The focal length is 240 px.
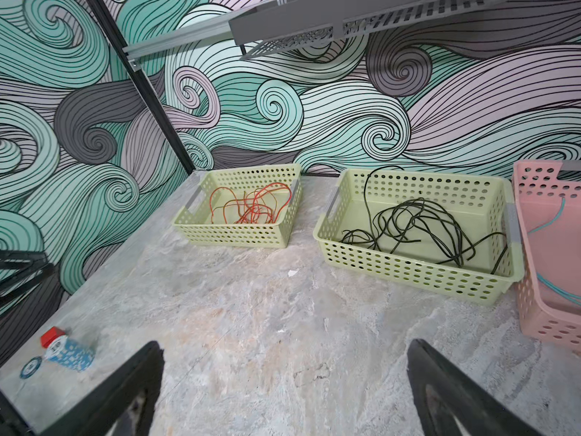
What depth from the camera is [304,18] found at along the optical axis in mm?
370

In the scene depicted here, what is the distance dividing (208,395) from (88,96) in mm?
774

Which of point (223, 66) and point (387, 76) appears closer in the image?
point (387, 76)

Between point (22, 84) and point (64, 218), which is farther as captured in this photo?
point (64, 218)

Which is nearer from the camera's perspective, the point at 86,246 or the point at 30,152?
the point at 30,152

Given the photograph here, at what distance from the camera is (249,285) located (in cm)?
51.5

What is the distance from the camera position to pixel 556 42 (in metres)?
0.41

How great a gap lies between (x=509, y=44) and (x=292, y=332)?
1.956 ft

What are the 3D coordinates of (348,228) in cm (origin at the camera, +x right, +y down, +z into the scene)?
(12.9, 2.1, 54.9)

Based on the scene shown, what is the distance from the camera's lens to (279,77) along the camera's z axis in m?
0.62

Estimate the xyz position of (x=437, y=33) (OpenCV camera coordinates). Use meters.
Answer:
(0.270, -0.318, 0.453)

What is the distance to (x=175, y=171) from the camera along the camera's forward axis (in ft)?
3.07

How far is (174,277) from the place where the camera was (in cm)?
58.2

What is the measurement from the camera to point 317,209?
24.52 inches

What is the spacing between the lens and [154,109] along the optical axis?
82.4 cm

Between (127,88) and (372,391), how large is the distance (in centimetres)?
96.0

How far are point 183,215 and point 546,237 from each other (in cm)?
73.8
